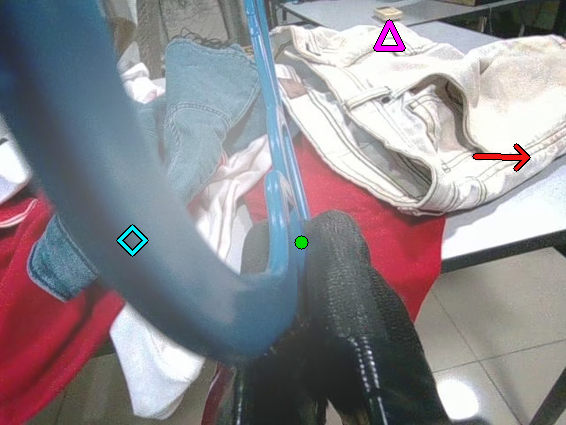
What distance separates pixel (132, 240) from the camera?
In camera coordinates, pixel (132, 240) has a depth of 0.040 m.
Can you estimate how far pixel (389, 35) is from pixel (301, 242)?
Measured point to point, pixel (301, 242) and pixel (389, 35) are 0.454 m apart.
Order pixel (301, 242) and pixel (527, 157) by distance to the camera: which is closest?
Between pixel (301, 242) and pixel (527, 157), the one more in the foreground is pixel (301, 242).
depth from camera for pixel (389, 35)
Pixel (389, 35) sits 0.447 m from the camera.
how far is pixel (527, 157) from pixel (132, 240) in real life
A string stretched from pixel (132, 240) to pixel (527, 157) would measure 0.371 m.
